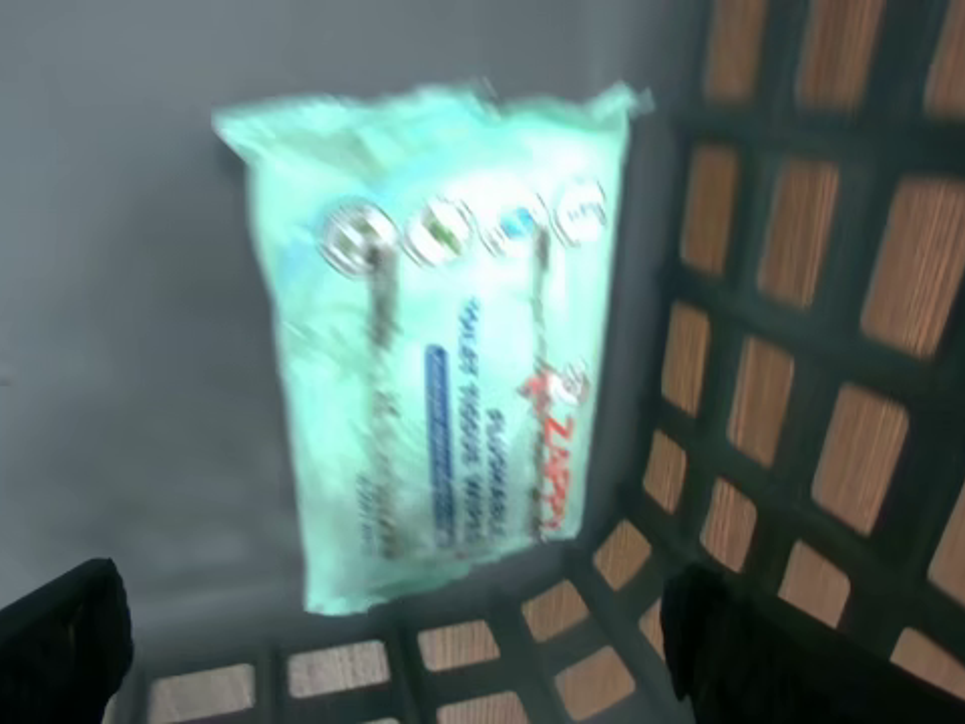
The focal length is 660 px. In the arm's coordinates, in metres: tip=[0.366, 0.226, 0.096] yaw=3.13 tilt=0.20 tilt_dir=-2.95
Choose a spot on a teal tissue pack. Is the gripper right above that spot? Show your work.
Teal tissue pack: pixel (433, 194)
Going straight down, the gripper lands at: (353, 422)
Gap right in the image: about 0.015 m
Gap up in the image: about 0.049 m
Image right, in the arm's axes = (cos(yaw), sin(yaw)) = (cos(3.13), sin(3.13)) = (-1.000, 0.012)
Image up, in the arm's axes = (-sin(yaw), cos(yaw)) = (-0.012, -1.000)
Move = gap right * image right + gap up * image up = 0.015 * (-1.000, 0.012) + 0.049 * (-0.012, -1.000) = (-0.016, -0.049) m
Goal = tip + move = (0.366, 0.226) + (-0.016, -0.049) = (0.350, 0.177) m
Length of the move = sqrt((-0.016)^2 + (-0.049)^2) = 0.052 m
Lined up (within 0.02 m)? 0.052 >= 0.02, so no
